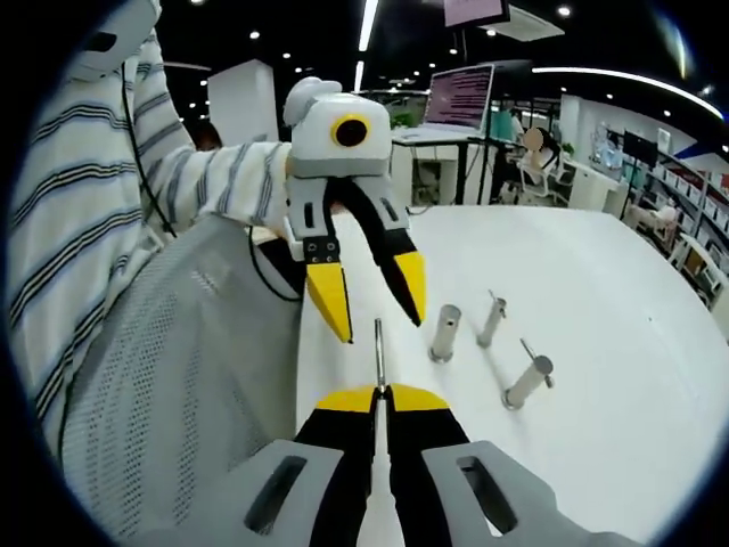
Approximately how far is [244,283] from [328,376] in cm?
13.7

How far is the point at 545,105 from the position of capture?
3271mm

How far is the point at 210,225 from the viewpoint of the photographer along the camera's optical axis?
0.695 feet

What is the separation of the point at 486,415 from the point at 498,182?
7.832ft

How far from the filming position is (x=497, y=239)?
43.4cm

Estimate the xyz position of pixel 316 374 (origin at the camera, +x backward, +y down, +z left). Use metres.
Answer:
(-0.226, 0.096, 0.061)

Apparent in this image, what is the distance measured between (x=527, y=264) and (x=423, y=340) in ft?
0.836

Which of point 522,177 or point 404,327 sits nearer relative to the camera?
point 404,327

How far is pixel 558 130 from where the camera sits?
10.773ft

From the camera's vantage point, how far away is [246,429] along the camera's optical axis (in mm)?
166

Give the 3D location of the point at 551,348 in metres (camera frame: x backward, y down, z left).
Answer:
(-0.227, 0.084, -0.212)

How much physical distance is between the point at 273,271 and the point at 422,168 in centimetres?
239.0

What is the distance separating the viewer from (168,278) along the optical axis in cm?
15.4

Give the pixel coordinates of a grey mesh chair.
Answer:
[195, 377]

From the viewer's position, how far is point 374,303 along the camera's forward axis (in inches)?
12.04

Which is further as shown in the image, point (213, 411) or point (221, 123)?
point (221, 123)

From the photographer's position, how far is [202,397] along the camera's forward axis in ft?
0.476

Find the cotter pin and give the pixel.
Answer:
(378, 345)

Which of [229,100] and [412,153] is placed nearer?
[412,153]
